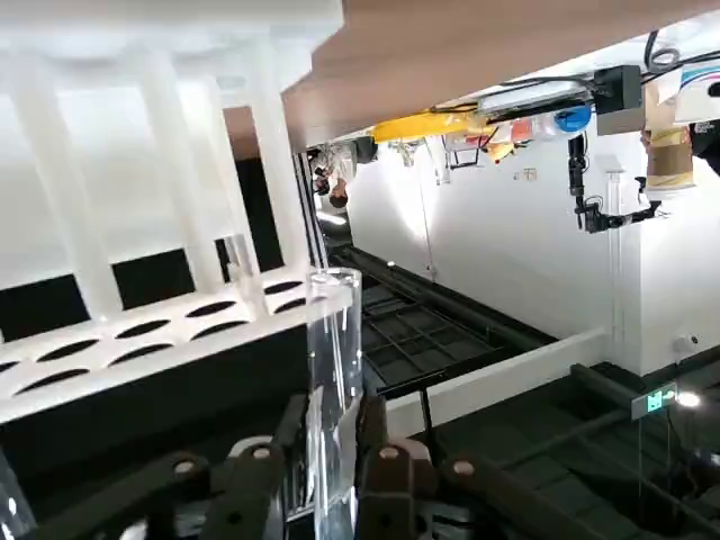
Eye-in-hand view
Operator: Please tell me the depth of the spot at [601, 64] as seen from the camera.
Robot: 47.8 cm
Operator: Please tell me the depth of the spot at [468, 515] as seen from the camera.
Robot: 9.4 cm
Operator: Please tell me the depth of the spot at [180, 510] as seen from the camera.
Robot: 9.4 cm
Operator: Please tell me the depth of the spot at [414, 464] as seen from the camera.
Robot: 10.5 cm
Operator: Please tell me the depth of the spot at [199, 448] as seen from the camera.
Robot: 136.5 cm
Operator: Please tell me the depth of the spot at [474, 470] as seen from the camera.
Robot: 9.9 cm
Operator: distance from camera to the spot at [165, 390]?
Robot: 129.8 cm
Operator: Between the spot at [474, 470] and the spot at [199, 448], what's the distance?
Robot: 146.2 cm
